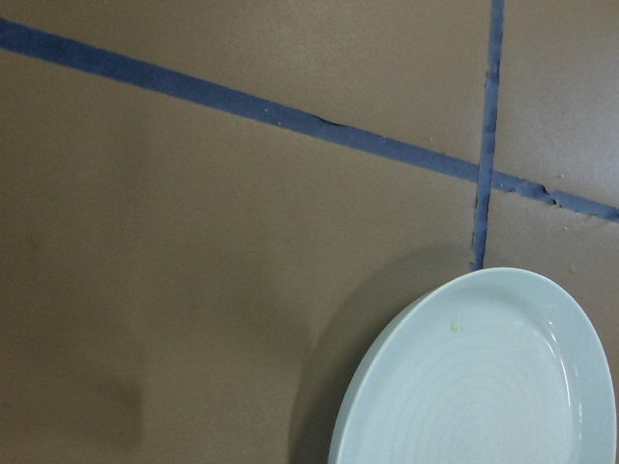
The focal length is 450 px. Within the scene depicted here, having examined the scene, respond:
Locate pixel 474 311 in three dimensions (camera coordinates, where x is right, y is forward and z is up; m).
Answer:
(0.083, 0.227, -0.039)

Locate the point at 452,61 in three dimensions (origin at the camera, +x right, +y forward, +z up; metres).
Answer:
(0.073, 0.231, 0.089)

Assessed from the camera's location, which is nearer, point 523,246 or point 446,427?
point 446,427

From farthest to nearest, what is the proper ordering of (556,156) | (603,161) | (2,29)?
(603,161)
(556,156)
(2,29)

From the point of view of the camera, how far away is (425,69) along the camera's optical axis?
223 millimetres

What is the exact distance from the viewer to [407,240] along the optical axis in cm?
21.5

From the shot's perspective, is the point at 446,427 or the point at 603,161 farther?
the point at 603,161

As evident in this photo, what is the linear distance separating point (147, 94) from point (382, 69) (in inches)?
4.25

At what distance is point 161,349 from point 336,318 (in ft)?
0.241

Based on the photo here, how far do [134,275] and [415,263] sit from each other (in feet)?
0.415

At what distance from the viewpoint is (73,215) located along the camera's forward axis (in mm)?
151

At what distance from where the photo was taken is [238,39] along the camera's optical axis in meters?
0.179

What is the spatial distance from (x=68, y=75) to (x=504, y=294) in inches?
8.47

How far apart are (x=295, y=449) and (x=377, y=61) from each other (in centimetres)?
17.5

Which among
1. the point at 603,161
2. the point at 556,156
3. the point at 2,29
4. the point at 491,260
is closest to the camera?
the point at 2,29

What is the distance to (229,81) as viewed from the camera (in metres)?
0.177

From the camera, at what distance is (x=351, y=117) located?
202 millimetres

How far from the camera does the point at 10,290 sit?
0.465ft

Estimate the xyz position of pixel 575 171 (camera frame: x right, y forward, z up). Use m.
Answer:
(0.164, 0.276, 0.039)

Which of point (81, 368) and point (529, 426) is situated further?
point (529, 426)

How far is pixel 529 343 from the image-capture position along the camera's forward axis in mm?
247

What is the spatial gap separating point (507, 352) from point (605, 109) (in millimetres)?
178

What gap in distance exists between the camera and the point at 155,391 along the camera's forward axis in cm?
16.1
